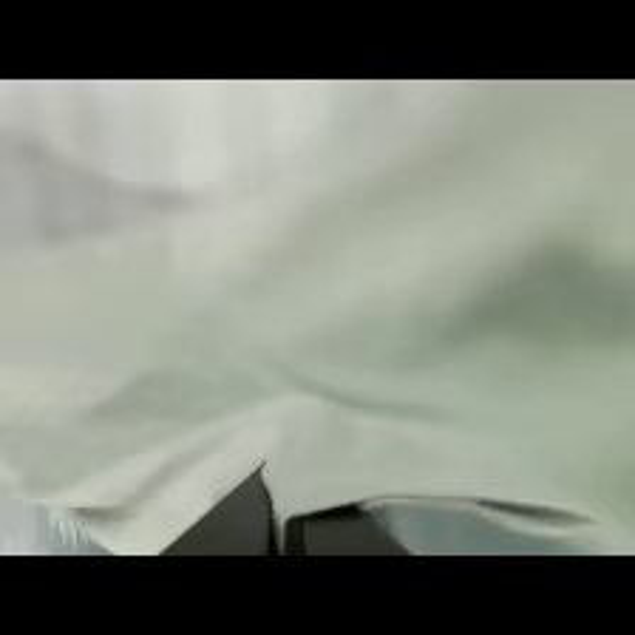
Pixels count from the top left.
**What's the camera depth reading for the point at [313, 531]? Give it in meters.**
approx. 0.146 meters

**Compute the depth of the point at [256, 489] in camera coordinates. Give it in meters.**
approx. 0.169 meters

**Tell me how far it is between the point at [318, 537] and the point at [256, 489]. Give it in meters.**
approx. 0.031 meters

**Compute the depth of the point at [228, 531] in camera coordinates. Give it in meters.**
approx. 0.142 meters

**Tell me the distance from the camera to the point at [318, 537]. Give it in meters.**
approx. 0.142 meters

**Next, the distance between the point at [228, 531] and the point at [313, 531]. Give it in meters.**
approx. 0.019 meters

